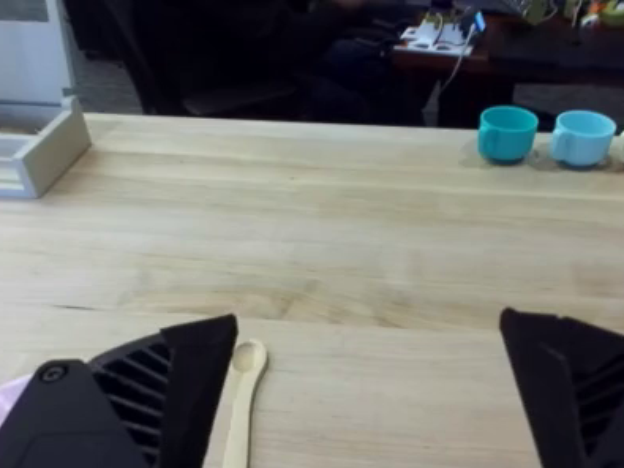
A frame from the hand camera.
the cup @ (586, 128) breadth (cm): 5.2
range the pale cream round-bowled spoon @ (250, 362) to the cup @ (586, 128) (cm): 43.2
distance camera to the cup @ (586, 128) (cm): 59.7
